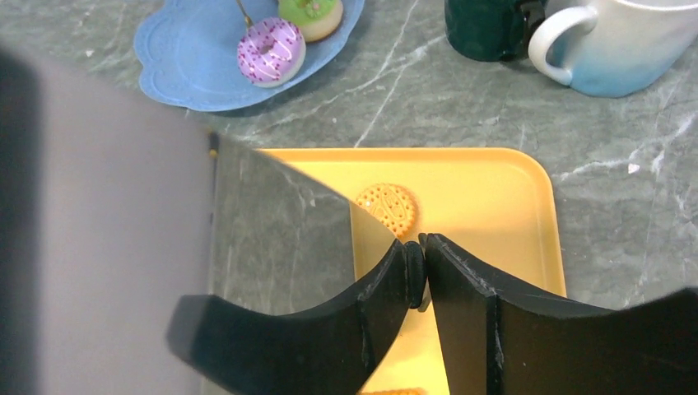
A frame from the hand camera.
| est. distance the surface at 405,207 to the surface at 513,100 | 5.5 inches |
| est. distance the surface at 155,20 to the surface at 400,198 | 14.7 inches |
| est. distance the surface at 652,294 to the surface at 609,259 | 1.2 inches |
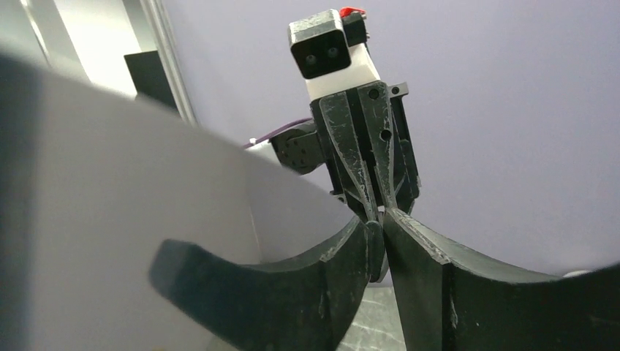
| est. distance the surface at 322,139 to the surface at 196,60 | 24.3 inches |
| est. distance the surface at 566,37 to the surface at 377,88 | 22.6 inches |
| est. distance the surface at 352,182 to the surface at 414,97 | 19.7 inches |
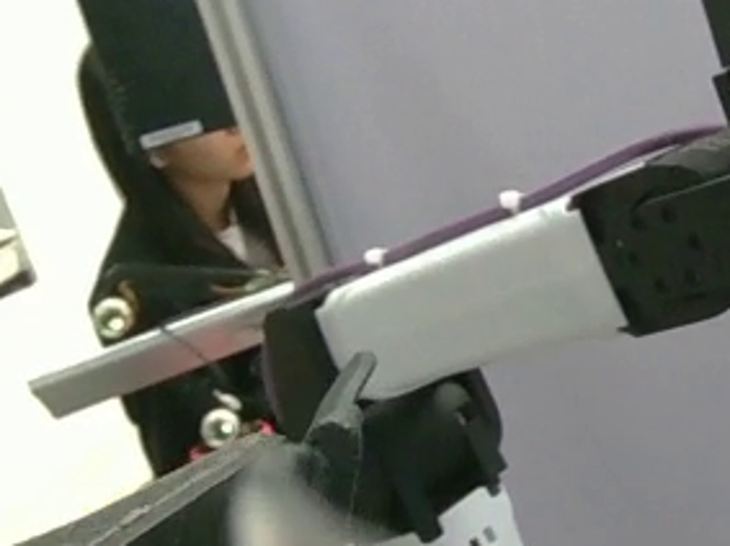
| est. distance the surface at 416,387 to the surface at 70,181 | 123.8 inches |
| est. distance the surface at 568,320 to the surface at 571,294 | 0.5 inches |
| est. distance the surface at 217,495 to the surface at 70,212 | 137.2 inches |
